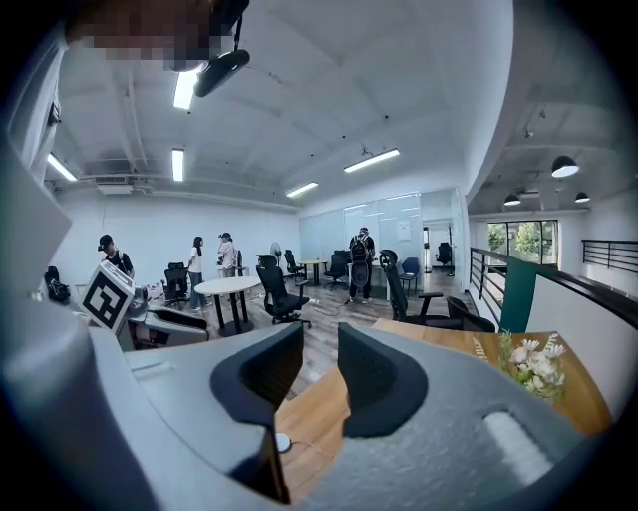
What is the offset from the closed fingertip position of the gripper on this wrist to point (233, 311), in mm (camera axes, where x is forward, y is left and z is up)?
(1713, 1161, -798)

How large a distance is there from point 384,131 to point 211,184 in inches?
183.79

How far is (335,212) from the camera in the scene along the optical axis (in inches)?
186.88

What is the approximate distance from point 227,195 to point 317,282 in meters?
3.823

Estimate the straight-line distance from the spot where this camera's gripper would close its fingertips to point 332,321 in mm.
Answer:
2402

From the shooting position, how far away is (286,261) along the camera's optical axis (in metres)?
5.608

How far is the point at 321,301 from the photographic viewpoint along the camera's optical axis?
3152 millimetres

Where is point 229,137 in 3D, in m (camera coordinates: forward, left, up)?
(2.530, 1.932, 2.433)

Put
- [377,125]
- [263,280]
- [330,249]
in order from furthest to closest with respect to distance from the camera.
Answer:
[330,249] > [377,125] > [263,280]

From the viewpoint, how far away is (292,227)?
5.775m

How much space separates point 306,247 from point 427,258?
188.75 inches

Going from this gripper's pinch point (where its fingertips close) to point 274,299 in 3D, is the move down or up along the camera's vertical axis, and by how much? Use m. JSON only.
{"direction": "down", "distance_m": 0.588}

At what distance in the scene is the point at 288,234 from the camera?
562.8 cm

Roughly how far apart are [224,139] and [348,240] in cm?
408.9

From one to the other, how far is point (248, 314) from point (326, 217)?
12.208 ft

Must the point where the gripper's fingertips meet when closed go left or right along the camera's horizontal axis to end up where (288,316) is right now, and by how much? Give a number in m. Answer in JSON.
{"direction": "left", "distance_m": 0.447}

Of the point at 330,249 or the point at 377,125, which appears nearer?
the point at 377,125

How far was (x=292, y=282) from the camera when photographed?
4.920m

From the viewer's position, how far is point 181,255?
3.173 m

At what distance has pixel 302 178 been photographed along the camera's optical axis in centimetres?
473.2

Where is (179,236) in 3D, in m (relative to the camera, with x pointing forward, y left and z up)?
(3.164, 3.703, 0.363)

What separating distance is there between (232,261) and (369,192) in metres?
3.918

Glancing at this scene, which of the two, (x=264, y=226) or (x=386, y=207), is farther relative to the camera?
(x=264, y=226)

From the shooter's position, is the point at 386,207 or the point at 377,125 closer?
the point at 377,125

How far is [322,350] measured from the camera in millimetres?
1554

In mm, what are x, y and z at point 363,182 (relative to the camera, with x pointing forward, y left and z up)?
(4017, -1265, 1934)

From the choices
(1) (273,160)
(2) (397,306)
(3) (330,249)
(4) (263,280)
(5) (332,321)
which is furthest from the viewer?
(3) (330,249)
